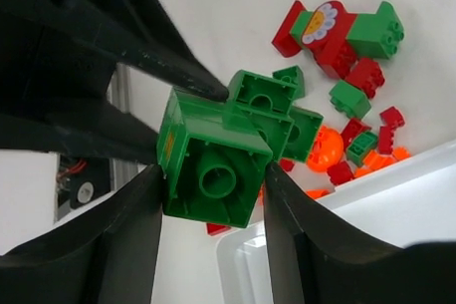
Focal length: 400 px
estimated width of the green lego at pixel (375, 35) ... 4.8cm
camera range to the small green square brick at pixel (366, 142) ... 37.4cm
